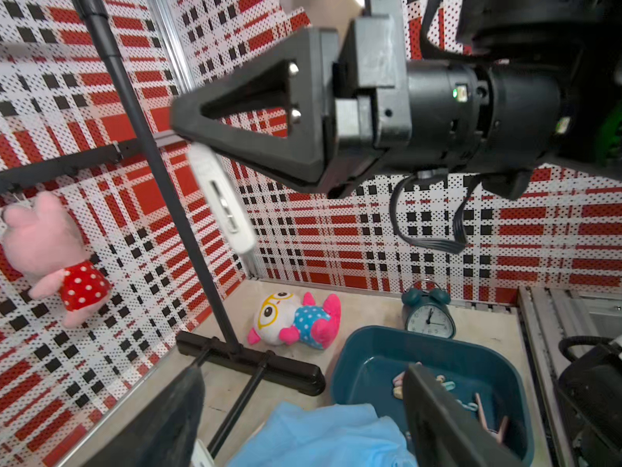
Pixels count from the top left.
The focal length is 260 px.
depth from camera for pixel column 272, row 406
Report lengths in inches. Approx. 18.4 in
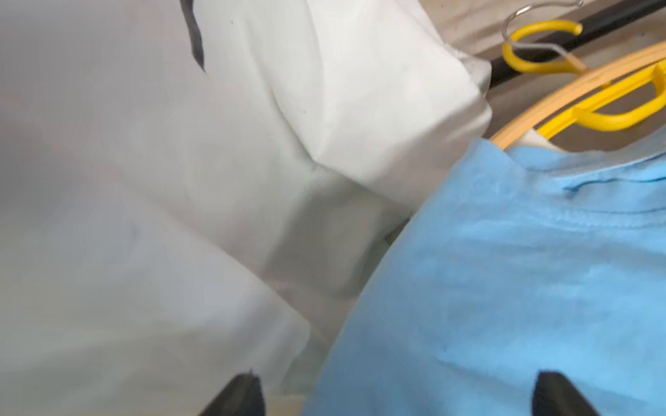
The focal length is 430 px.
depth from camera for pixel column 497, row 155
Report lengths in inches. Approx. 7.8 in
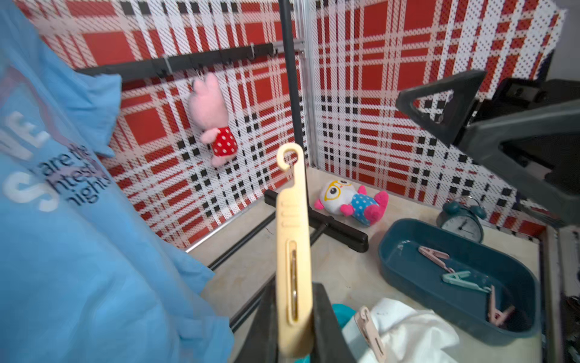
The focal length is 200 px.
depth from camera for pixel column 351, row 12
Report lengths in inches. Approx. 24.0 in
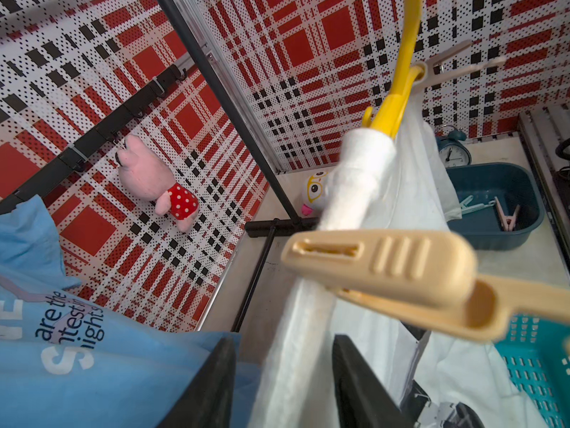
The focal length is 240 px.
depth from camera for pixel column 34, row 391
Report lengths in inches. Approx. 6.0 in
